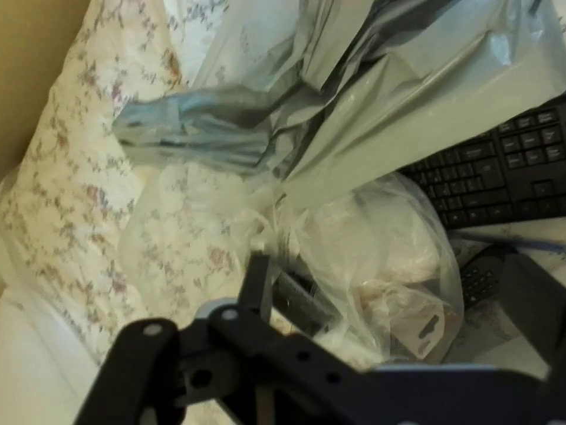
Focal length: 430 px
range to the sack at (428, 100) (centimeters) = 35
the sack at (428, 100) to pixel (437, 215) straight line (centimeters) = 22
lens-to-pixel (19, 87) distance (centimeters) = 105
